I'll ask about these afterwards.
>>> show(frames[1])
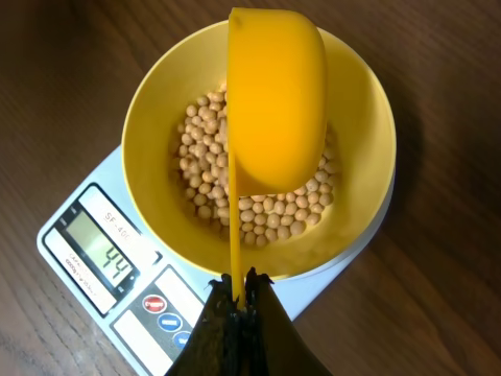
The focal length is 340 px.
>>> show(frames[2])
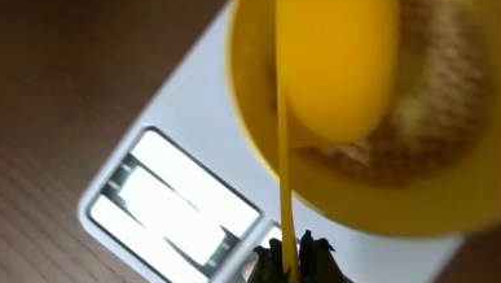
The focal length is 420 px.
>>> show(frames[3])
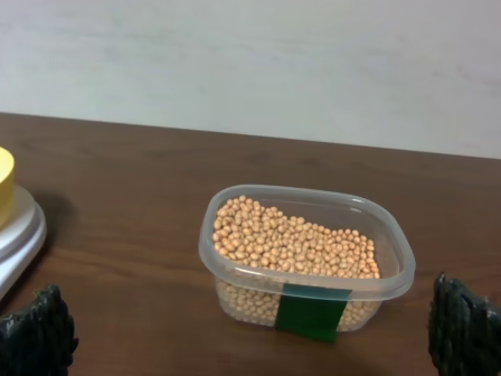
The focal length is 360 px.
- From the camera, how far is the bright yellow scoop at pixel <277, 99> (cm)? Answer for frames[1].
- 10.3 cm
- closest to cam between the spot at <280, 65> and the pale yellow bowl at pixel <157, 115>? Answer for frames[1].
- the spot at <280, 65>
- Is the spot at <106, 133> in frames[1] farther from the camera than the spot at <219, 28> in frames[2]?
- yes
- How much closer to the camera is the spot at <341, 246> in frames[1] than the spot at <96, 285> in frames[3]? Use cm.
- 16.6 cm
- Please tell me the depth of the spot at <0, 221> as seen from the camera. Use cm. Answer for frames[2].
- 22.4 cm
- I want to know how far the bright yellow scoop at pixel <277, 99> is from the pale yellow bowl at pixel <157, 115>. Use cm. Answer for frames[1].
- 8.4 cm
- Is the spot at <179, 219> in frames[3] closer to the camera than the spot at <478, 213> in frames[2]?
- no
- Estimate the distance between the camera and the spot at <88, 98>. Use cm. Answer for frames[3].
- 58.9 cm
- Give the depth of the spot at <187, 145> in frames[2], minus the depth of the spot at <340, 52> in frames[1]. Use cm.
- 4.1 cm
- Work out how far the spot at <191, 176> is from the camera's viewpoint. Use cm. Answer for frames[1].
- 17.8 cm
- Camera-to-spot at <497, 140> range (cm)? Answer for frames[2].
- 15.1 cm
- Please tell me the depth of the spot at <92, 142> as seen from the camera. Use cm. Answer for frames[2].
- 22.1 cm
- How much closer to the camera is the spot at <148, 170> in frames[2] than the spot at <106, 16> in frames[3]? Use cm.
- 33.0 cm
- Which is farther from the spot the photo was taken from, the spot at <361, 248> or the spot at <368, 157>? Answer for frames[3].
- the spot at <368, 157>
